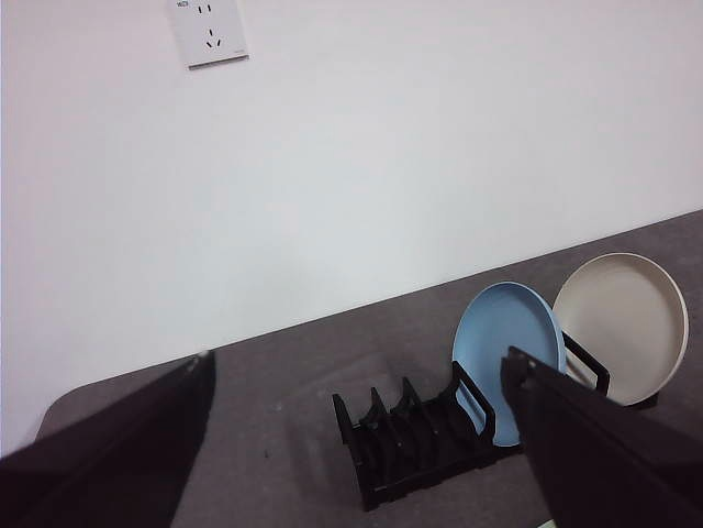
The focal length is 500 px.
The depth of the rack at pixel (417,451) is 62 cm.
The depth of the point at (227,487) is 64 cm.
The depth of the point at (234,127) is 77 cm.
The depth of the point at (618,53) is 88 cm.
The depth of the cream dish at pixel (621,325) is 66 cm.
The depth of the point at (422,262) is 95 cm.
